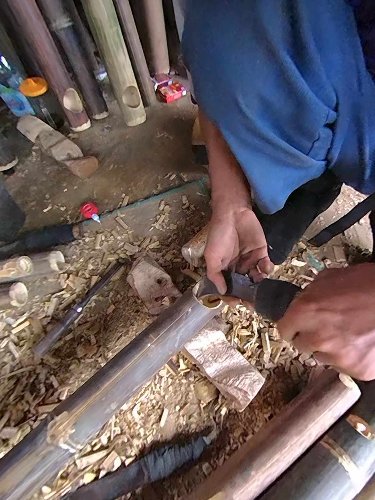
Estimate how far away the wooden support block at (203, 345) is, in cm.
45.8
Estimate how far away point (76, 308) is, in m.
0.48
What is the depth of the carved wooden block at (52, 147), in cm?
70.9
